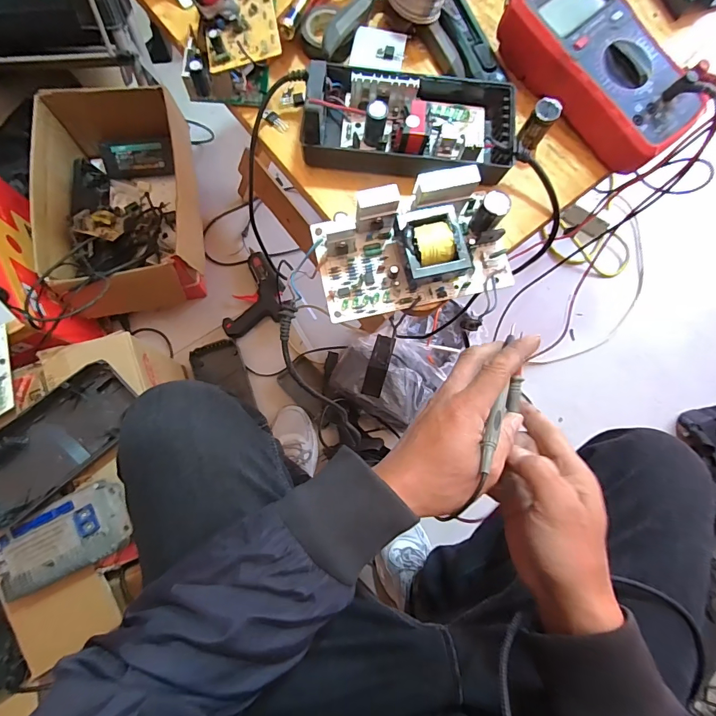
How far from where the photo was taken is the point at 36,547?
456mm

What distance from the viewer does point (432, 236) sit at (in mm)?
307

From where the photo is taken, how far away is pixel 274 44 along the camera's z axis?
33.6 cm

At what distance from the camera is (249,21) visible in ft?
1.122

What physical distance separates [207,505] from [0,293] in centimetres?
51.9

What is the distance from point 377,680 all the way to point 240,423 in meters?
0.248

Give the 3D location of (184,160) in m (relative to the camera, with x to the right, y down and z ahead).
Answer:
(-0.336, -0.378, 0.751)

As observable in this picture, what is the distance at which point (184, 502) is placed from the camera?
308 mm

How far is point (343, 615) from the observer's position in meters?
0.357

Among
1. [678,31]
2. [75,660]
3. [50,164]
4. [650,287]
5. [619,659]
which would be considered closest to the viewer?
[75,660]

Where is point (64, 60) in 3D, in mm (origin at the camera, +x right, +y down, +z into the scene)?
(-666, -670, 870)

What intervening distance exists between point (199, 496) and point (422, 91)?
0.403m

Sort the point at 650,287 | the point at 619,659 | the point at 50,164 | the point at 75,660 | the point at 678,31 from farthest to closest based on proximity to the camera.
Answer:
the point at 650,287, the point at 50,164, the point at 678,31, the point at 619,659, the point at 75,660

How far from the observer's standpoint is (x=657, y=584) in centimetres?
38.4

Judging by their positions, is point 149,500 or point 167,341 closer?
point 149,500

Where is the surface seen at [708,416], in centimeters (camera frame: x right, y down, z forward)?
(73.9, 12.6, 88.8)

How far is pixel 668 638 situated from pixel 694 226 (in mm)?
1060

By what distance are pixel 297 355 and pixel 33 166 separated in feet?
1.970

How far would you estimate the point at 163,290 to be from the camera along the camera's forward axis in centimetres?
73.4

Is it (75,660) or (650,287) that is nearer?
(75,660)

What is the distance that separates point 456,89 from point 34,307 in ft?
2.212

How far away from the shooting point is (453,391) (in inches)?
12.57

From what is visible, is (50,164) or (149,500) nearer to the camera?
(149,500)
